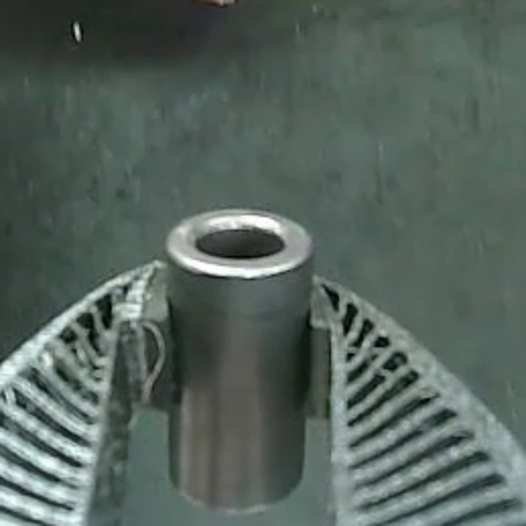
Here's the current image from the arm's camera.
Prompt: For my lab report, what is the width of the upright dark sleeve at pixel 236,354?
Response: 19 mm.

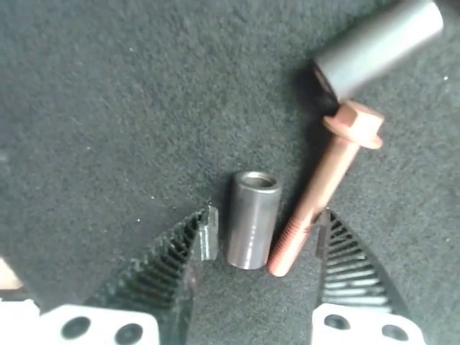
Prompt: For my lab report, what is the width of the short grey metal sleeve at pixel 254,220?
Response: 19 mm.

